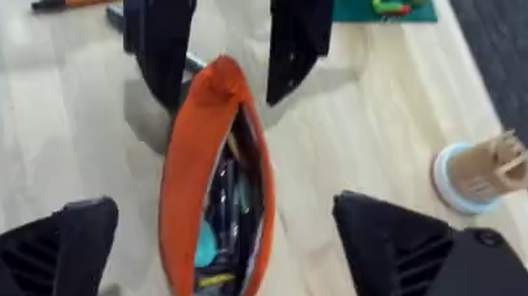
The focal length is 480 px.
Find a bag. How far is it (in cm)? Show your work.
Pixel: (207, 258)
Endpoints: (161, 183), (273, 183)
Size in the image = 273 - 161 = 112 px
Actual size ≈ 9.4 cm
Distance = focal length × actual size / size in the image = 480 × 9.4 / 112 = 40.3 cm
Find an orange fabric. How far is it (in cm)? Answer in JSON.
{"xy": [219, 93], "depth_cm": 40.2}
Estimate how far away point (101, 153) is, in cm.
45.4
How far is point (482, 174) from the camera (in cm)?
48.0
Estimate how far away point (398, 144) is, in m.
0.542
